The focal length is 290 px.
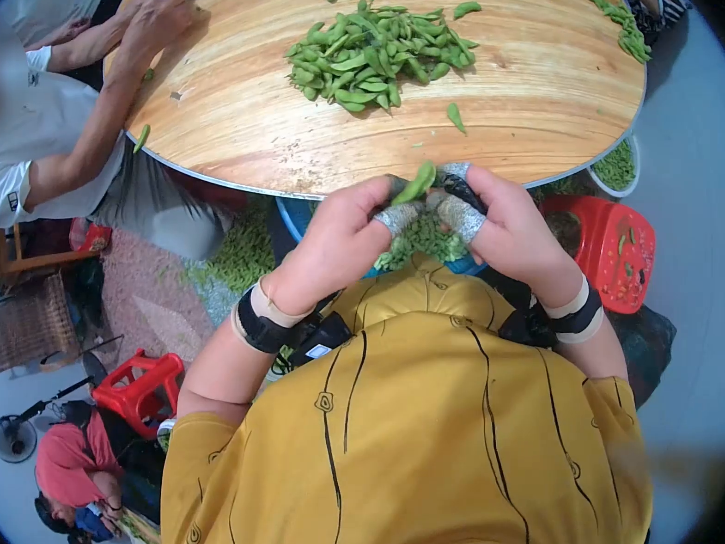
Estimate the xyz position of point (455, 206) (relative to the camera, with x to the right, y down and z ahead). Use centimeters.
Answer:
(7.1, -4.9, 20.4)

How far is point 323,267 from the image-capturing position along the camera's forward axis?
20.4cm

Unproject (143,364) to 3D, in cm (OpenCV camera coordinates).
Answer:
(-125.8, 54.9, 122.7)

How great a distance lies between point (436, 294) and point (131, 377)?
1776mm

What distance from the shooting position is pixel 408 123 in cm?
26.7

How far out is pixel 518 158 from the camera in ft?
0.875

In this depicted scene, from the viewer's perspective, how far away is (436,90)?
25.9 cm

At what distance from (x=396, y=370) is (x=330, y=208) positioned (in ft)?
0.422

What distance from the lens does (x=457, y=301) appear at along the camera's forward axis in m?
0.298

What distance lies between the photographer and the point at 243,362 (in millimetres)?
237

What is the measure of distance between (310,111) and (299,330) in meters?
0.228

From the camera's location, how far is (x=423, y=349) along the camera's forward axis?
217 mm

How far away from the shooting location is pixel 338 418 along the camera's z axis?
16.5cm

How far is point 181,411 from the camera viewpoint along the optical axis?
22.4 centimetres

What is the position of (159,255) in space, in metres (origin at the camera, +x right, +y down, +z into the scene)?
(-0.995, -0.076, 1.145)

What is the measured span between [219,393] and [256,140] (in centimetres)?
27.7

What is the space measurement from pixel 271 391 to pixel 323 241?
122 millimetres
